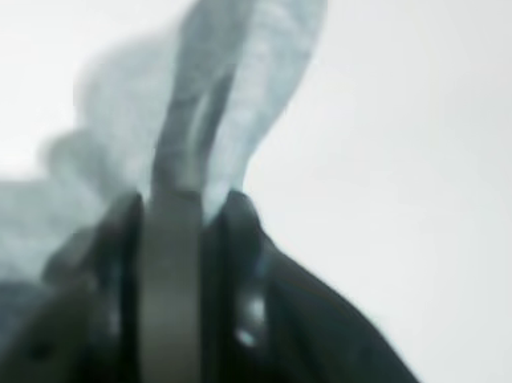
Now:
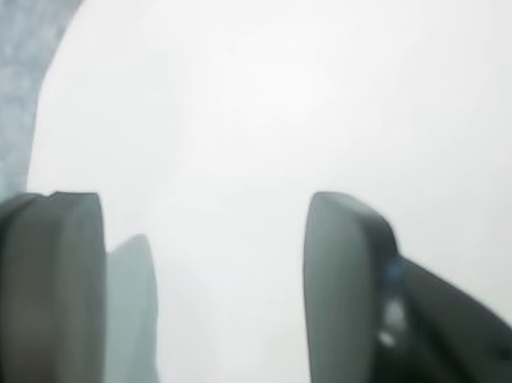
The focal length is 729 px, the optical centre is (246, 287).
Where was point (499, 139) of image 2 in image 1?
out of view
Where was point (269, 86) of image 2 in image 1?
out of view
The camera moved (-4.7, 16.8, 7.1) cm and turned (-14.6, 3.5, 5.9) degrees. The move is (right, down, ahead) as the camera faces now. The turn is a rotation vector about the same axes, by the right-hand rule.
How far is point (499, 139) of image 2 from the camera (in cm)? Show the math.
Same point in image 1: out of view, so can't triangulate
Depth by eye ≈ 23.2 cm
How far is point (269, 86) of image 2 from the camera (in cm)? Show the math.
Same point in image 1: out of view, so can't triangulate
Depth by eye ≈ 19.6 cm
